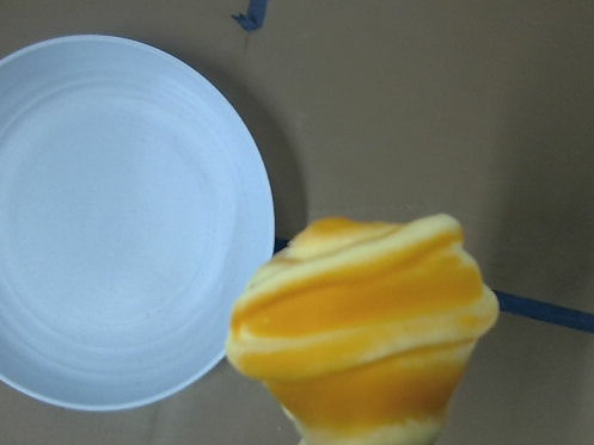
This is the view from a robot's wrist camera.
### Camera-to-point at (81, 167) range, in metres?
approx. 0.323 m

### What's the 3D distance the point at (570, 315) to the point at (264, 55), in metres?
approx. 0.220 m

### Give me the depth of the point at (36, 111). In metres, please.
approx. 0.321 m

